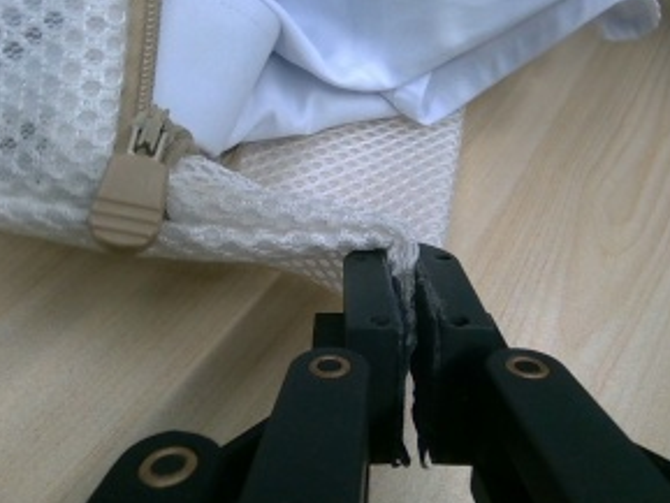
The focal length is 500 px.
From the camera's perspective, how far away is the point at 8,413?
0.108 metres

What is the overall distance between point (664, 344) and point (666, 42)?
0.148 m

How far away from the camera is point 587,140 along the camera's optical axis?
7.07 inches

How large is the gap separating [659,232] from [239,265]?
14.0cm

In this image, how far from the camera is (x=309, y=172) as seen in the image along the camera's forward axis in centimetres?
14.3

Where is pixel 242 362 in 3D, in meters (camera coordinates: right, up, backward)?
(-0.022, -0.027, -0.122)

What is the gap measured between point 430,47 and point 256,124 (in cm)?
6.3

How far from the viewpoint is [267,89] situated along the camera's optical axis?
0.146m

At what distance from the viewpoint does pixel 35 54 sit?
0.300 feet

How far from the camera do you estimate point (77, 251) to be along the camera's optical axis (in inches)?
4.96

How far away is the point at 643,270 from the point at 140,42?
0.156 m

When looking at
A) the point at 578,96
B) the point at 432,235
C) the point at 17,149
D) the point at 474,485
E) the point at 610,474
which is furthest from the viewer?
the point at 578,96

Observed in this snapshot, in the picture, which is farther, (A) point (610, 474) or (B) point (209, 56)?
(B) point (209, 56)

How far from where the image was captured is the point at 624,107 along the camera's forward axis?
0.192 meters

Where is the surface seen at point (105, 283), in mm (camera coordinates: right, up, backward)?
(-56, -8, -124)

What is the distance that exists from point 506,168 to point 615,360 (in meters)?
0.068

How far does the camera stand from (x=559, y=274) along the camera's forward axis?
15.1cm

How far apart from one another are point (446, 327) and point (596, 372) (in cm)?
8.9

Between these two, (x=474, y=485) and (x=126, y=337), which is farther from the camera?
(x=126, y=337)

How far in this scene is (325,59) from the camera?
155 mm

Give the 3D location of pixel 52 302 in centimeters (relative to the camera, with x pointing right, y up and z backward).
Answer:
(-6.6, -1.2, -11.9)

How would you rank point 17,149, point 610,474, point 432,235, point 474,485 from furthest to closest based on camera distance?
point 432,235 → point 17,149 → point 474,485 → point 610,474

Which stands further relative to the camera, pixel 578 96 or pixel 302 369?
pixel 578 96
